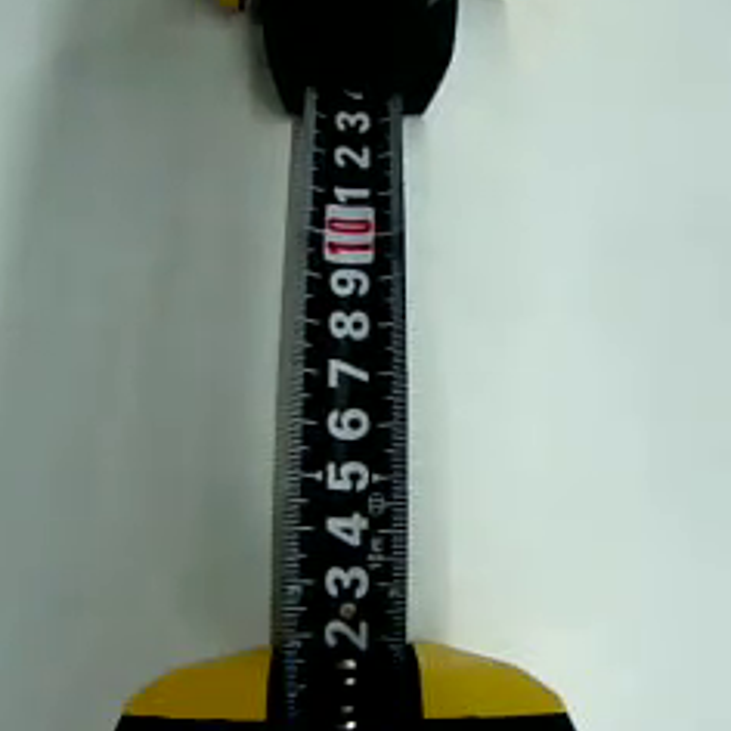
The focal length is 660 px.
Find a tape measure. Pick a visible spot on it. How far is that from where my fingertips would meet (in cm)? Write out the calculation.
Where the fingertips would meet: pixel (370, 643), depth ≈ 12.5 cm
Tape measure: pixel (339, 555), depth ≈ 11.2 cm
Forward = object depth - fingertip depth = 11.2 - 12.5 = -1.3 cm
Right of the fingertips ≈ -0.6 cm
Down from the fingertips ≈ -2.4 cm
Distance = √(forward² + right² + down²) = √((-1.3)² + (-0.6)² + (-2.4)²) = 2.8 cm
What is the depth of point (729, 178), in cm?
15.2
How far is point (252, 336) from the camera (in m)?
0.14
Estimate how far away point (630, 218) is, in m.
0.15
